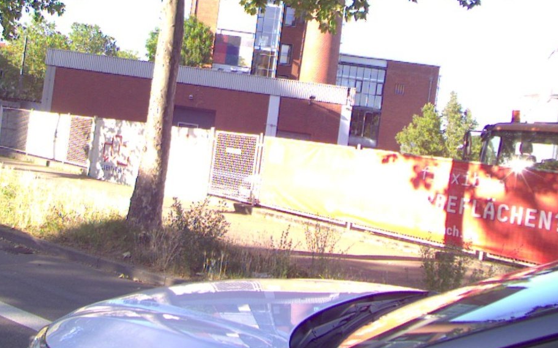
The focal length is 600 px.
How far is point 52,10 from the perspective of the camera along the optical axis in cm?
1728

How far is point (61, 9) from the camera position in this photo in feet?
57.6

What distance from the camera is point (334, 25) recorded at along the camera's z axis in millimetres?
10340

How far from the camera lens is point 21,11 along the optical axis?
18460mm
